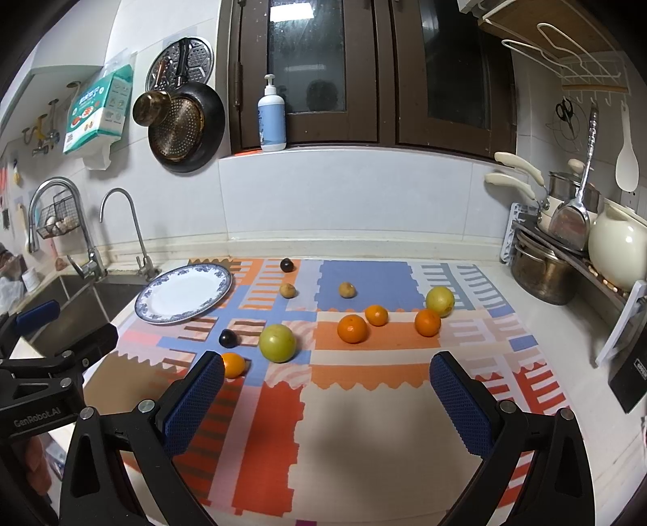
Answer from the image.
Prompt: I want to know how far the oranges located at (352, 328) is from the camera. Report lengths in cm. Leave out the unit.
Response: 32.3

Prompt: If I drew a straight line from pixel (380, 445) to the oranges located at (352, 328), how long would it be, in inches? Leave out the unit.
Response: 6.2

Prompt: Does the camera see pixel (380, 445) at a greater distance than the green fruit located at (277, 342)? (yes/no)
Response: no

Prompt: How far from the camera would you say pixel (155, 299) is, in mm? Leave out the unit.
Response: 421

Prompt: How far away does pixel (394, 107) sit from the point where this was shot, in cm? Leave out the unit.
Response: 46.4

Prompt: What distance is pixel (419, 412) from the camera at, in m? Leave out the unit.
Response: 0.231

